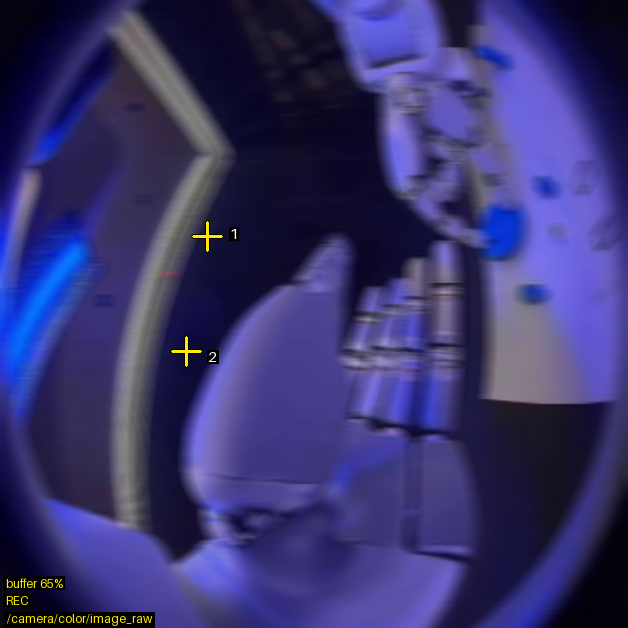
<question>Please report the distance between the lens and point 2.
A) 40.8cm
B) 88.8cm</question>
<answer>B) 88.8cm</answer>
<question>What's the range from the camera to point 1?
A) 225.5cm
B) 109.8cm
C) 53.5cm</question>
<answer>B) 109.8cm</answer>
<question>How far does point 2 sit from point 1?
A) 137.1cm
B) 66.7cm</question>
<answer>B) 66.7cm</answer>
